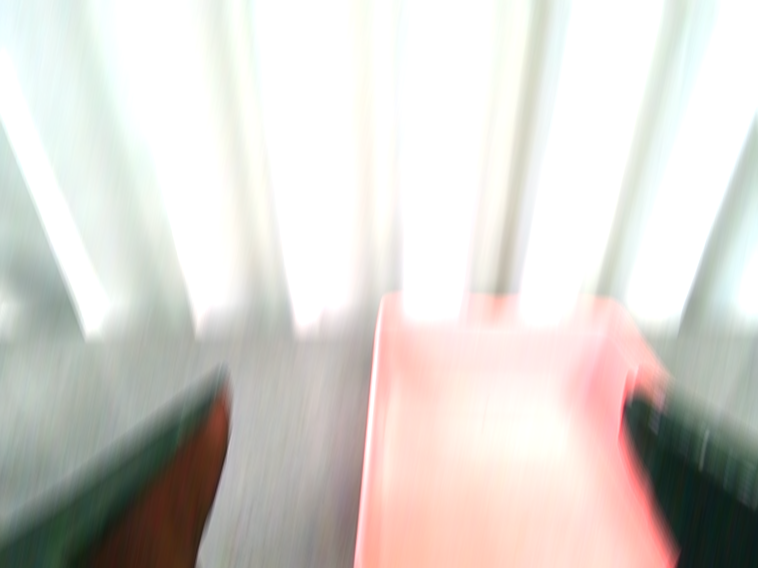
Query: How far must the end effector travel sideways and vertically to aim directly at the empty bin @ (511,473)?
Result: right by 11.5 centimetres, down by 29.9 centimetres
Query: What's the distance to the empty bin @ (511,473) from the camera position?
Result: about 43.9 centimetres
